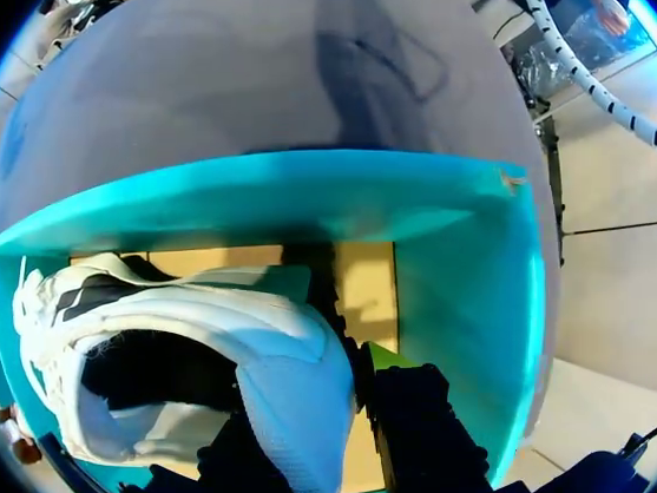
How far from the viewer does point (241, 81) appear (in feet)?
0.661

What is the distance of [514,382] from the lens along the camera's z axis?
0.194ft

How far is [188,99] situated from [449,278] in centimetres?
28.1

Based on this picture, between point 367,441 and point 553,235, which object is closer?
point 367,441

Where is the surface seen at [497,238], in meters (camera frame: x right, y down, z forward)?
(0.059, -0.003, 0.073)

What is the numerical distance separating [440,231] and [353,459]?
228 millimetres

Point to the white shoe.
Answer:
(194, 326)

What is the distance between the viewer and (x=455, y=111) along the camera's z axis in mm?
214

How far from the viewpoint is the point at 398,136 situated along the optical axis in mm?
207

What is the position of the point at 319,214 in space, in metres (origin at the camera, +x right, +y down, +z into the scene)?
(-0.004, -0.013, 0.099)

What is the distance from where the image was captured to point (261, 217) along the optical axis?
0.320 ft

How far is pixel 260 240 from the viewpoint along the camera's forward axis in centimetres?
15.9

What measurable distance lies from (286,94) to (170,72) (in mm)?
164

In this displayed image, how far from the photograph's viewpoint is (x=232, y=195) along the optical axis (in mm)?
66

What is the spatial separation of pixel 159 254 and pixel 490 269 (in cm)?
23.2

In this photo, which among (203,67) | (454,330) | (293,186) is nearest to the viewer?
(293,186)

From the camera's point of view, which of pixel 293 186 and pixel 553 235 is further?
pixel 553 235

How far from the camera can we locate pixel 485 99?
0.720 feet
